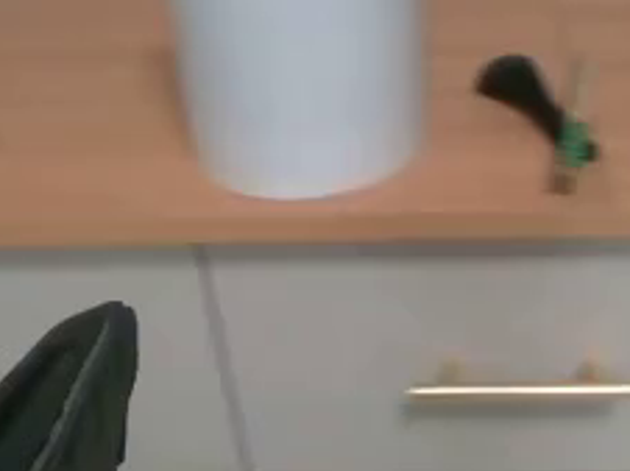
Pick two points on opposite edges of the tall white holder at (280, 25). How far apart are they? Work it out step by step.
Actual size ≈ 12.7 cm
Endpoints: (178, 29), (420, 20)
Size in the image = √((420 − 178)² + (29 − 20)²) = 242 px
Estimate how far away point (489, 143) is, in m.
0.540
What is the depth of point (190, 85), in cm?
47.2
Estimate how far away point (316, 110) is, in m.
0.465
